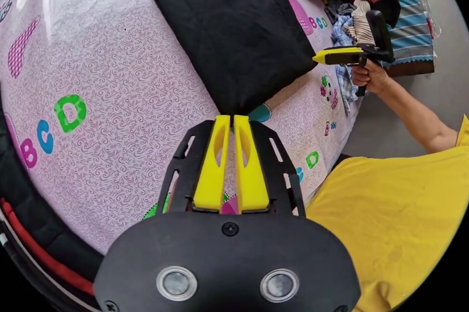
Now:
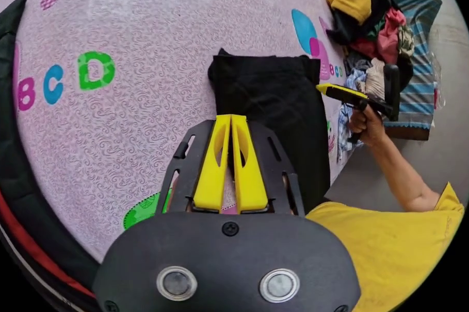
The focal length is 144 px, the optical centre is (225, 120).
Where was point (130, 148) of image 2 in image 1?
[122, 167]
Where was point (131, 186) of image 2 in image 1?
[135, 199]
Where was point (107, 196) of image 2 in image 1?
[117, 214]
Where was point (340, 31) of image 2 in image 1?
out of view
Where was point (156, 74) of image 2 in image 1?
[121, 93]
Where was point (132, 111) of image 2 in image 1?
[112, 134]
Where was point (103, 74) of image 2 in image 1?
[77, 113]
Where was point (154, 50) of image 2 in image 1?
[112, 72]
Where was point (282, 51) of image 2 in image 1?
hidden
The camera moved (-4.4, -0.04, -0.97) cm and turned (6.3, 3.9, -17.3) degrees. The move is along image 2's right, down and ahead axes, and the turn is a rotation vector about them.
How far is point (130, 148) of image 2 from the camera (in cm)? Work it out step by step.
Match in image 1: (122, 167)
Lens distortion: too large to triangulate
Estimated depth ≈ 14.5 cm
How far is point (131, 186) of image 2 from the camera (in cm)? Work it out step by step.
Match in image 1: (135, 199)
Lens distortion: too large to triangulate
Estimated depth ≈ 14.3 cm
